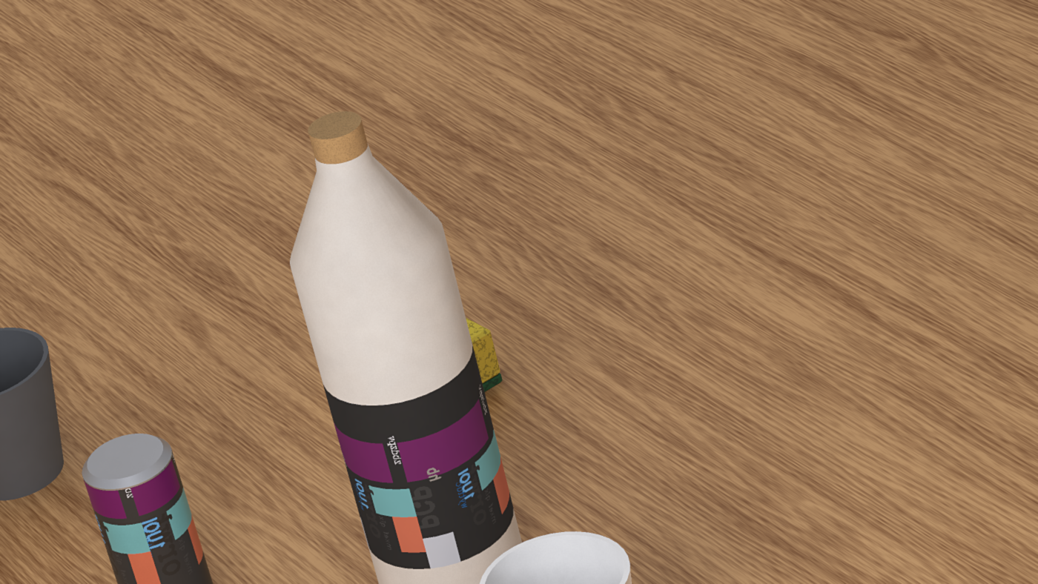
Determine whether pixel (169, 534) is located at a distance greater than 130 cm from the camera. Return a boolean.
true
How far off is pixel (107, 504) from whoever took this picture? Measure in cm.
Depth: 201 cm.
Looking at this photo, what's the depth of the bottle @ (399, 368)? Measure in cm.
196 cm.
